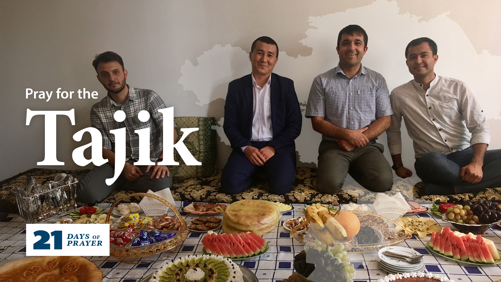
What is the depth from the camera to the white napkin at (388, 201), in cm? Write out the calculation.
Edge pixels: (370, 208), (410, 208)
Physical size across the line of sight ≈ 20.4 cm
Apparent size = 410 - 370 = 40 px
Focal length ≈ 280 px
Distance = focal length × physical size / apparent size = 280 × 20.4 / 40 = 142.8 cm
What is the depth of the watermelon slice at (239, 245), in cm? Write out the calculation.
Edge pixels: (228, 233), (246, 256)
Physical size across the line of sight ≈ 11.1 cm
Apparent size = √((246 - 228)² + (256 - 233)²) = 29 px
Distance = focal length × physical size / apparent size = 280 × 11.1 / 29 = 107.2 cm
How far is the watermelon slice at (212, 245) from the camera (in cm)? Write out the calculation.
Edge pixels: (207, 234), (221, 255)
Physical size across the line of sight ≈ 9.9 cm
Apparent size = √((221 - 207)² + (255 - 234)²) = 25 px
Distance = focal length × physical size / apparent size = 280 × 9.9 / 25 = 110.9 cm
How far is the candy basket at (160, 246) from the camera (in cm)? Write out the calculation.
Edge pixels: (107, 215), (180, 215)
Physical size across the line of sight ≈ 28.8 cm
Apparent size = 180 - 107 = 73 px
Distance = focal length × physical size / apparent size = 280 × 28.8 / 73 = 110.5 cm
